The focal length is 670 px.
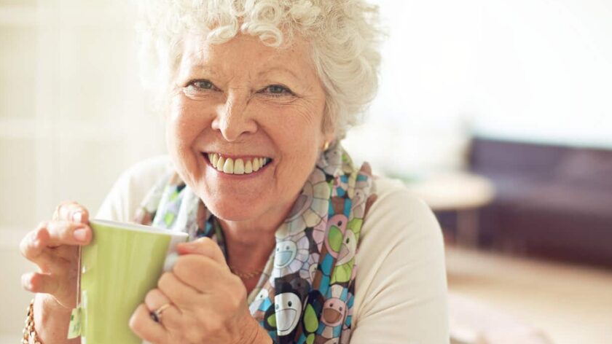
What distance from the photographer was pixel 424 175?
637 cm

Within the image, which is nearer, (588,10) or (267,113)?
(267,113)

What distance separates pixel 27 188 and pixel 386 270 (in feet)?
4.79

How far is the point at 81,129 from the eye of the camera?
214cm

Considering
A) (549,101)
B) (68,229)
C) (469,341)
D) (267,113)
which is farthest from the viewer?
(549,101)

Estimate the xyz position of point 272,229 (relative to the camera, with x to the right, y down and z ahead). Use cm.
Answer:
(-6, 11, 124)

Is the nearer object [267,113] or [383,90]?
[267,113]

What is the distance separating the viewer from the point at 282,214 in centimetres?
122

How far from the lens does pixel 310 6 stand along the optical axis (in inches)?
41.3

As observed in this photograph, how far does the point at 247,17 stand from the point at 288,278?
0.43 m

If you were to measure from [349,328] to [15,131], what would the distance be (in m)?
1.48

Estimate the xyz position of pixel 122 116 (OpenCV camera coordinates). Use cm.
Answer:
(-58, -17, 212)

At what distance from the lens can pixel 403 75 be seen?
8211 mm

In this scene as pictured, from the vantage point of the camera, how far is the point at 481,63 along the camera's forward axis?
7693 mm

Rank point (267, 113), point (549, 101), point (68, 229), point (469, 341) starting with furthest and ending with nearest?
1. point (549, 101)
2. point (469, 341)
3. point (267, 113)
4. point (68, 229)

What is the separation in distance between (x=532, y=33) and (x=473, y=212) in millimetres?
2303

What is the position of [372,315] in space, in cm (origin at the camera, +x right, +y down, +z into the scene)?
(11, 23, 109)

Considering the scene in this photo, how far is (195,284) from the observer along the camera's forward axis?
77 centimetres

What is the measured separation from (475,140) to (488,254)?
1670 millimetres

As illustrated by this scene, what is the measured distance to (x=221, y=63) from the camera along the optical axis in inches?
40.7

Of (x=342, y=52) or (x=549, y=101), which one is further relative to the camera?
(x=549, y=101)

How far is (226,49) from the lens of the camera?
104 centimetres

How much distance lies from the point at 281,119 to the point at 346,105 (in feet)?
0.59
